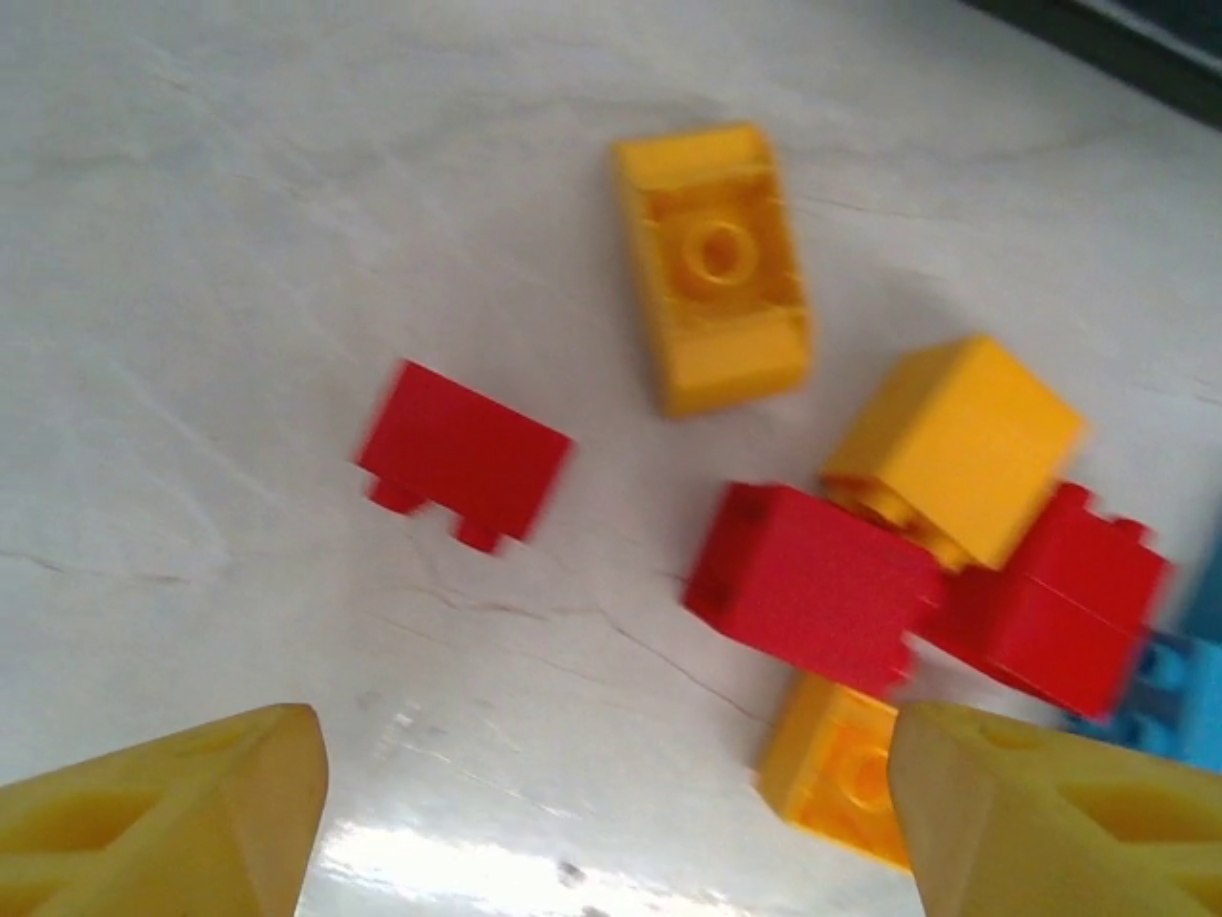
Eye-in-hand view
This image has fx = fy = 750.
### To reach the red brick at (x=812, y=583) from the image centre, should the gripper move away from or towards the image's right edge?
towards

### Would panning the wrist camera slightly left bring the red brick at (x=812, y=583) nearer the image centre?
no

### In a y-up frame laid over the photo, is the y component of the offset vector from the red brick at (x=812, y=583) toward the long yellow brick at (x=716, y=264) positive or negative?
positive

